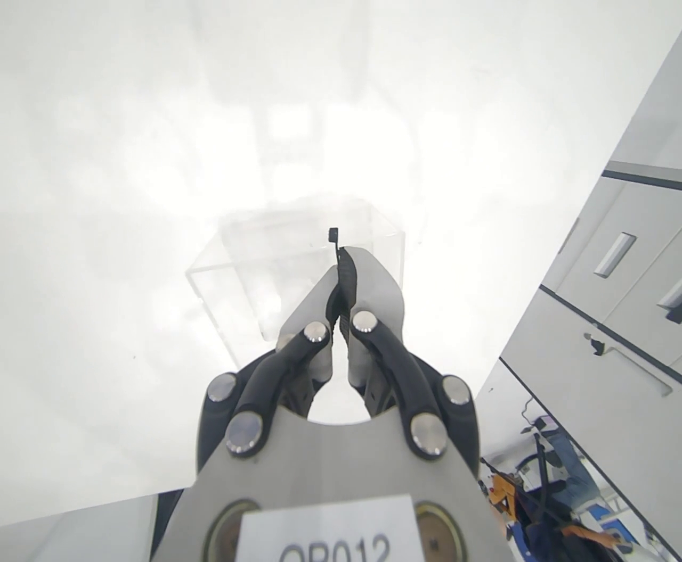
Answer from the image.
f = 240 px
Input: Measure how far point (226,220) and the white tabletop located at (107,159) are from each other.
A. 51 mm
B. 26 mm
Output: A.
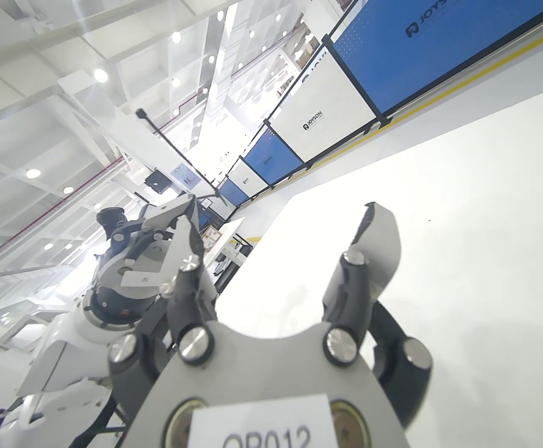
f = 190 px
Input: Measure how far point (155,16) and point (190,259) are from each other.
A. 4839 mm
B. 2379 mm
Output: A.
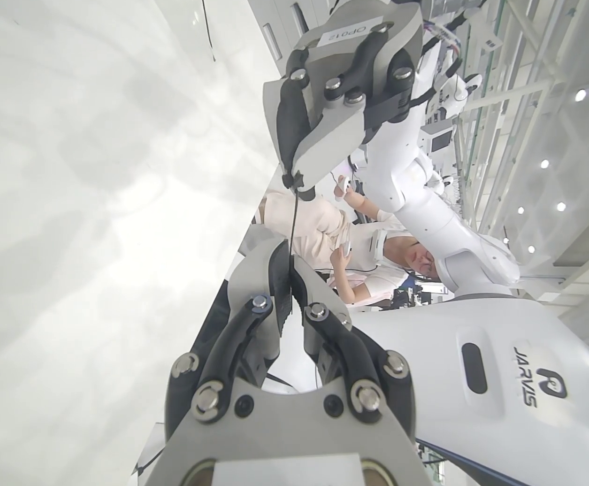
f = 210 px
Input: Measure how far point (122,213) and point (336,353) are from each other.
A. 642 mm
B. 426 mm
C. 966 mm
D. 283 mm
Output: D.
